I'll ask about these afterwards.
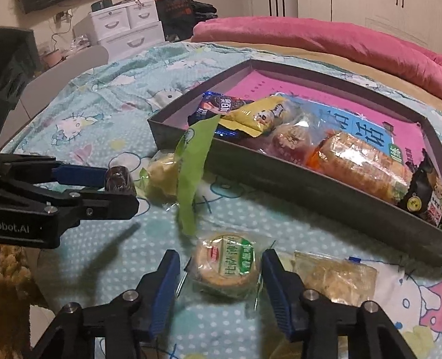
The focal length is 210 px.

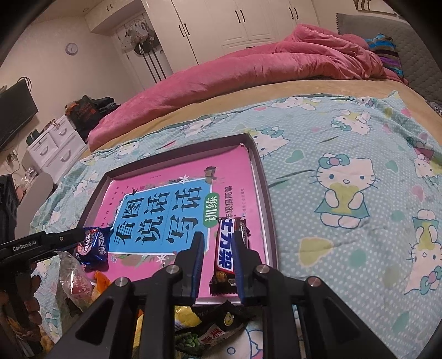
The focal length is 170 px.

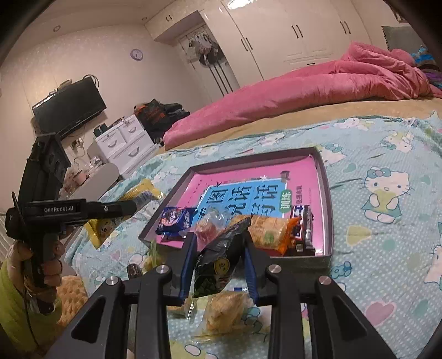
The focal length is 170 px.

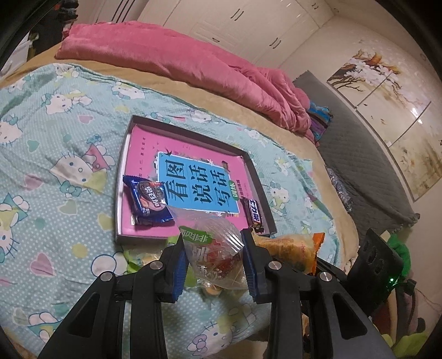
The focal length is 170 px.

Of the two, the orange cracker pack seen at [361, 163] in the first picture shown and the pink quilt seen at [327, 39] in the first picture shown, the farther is the pink quilt.
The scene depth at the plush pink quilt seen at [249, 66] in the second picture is 18.6 inches.
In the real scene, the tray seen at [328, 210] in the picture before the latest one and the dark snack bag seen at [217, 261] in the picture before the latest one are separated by 6.6 inches, point to point.
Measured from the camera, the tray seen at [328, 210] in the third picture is 7.2 inches away.
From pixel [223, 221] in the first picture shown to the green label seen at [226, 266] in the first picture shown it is 1.8 inches.
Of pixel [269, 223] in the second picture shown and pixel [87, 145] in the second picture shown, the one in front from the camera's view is pixel [269, 223] in the second picture shown.
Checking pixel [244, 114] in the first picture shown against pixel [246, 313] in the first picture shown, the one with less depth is pixel [246, 313] in the first picture shown.
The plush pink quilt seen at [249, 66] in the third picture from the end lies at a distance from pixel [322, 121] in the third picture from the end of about 15.5 inches.
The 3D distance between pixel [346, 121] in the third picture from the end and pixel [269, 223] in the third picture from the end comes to 10.9 inches.
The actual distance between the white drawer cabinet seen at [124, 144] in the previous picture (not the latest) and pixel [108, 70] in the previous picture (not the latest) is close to 46.9 inches.
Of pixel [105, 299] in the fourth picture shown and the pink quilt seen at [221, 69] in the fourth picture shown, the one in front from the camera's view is pixel [105, 299] in the fourth picture shown.
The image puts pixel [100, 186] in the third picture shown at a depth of 44.6 inches.
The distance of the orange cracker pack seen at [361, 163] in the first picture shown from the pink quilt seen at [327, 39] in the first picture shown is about 21.3 inches.
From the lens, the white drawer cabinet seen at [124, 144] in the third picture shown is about 54.7 inches away.
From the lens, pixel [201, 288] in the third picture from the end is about 5.6 inches away.
